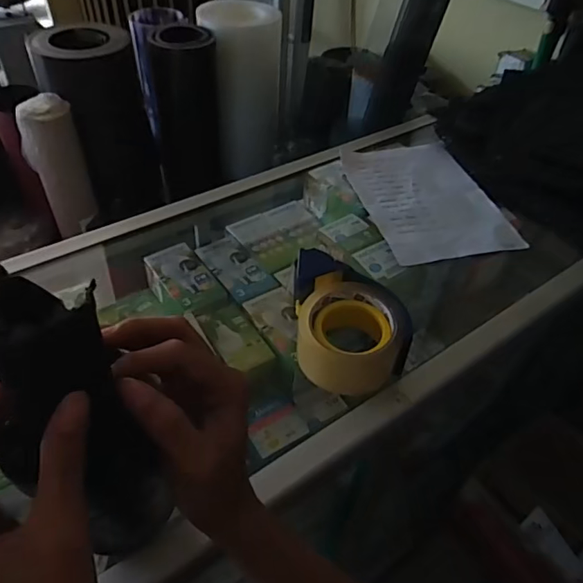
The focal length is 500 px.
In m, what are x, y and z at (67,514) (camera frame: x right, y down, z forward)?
(-0.086, 0.086, 0.193)

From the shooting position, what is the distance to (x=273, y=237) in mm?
726

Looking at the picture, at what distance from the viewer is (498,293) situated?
68.7 cm

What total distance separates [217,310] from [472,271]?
13.51 inches

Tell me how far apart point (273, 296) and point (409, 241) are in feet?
0.61

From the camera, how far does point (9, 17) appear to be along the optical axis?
1.56 m

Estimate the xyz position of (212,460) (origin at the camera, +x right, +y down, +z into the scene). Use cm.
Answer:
(-3.7, 7.9, 23.4)

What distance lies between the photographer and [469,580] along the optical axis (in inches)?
37.36

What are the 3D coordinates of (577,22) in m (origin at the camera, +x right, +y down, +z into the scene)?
(0.641, -0.604, 1.125)

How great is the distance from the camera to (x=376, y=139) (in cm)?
86.3

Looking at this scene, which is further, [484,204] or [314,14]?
[314,14]

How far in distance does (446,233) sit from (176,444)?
1.685 feet

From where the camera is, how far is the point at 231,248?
2.313ft

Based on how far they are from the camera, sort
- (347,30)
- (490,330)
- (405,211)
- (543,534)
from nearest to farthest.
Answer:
(490,330), (405,211), (543,534), (347,30)

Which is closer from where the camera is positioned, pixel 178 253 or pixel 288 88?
pixel 178 253

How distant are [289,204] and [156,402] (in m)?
0.60

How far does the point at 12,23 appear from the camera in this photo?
5.079 feet

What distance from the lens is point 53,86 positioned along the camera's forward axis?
124.8 cm

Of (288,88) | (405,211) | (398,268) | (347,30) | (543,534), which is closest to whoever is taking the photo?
(398,268)

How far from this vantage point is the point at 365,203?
691 millimetres

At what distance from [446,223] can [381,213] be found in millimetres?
86

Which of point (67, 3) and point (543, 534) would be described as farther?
point (67, 3)

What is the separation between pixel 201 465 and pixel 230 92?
58.73 inches
